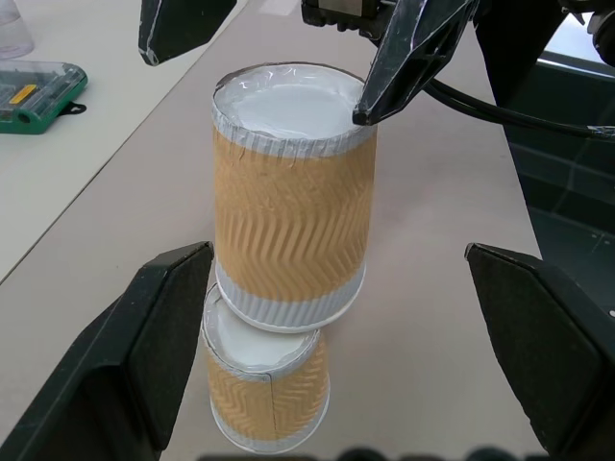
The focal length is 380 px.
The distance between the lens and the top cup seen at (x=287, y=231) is twelve centimetres.
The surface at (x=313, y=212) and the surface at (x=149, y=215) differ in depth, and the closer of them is the surface at (x=313, y=212).
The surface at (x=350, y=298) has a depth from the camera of fifteen centimetres.
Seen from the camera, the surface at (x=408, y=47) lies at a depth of eight centimetres.
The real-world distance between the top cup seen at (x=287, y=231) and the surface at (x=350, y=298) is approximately five centimetres.
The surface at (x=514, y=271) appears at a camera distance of eight centimetres.
